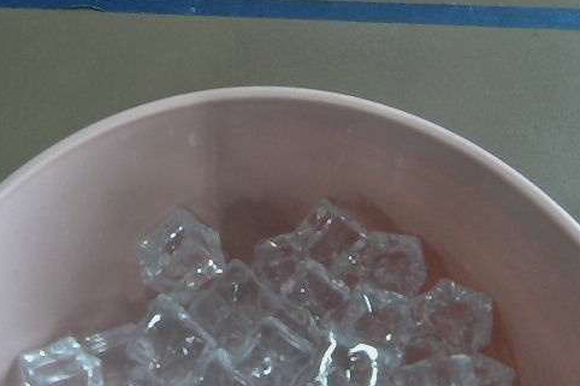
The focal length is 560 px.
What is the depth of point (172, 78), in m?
0.259
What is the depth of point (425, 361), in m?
0.177
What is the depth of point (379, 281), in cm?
18.7
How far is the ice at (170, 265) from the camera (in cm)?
20.0
